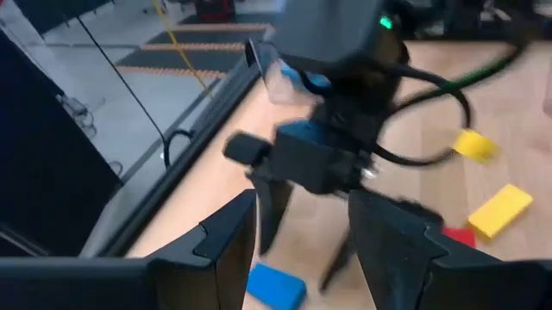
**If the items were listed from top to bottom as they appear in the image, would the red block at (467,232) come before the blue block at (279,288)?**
yes

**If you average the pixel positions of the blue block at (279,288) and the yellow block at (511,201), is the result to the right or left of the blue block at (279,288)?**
right

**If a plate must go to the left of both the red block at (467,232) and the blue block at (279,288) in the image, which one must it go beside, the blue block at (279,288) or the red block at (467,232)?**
the blue block

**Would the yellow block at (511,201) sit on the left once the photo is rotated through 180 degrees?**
yes

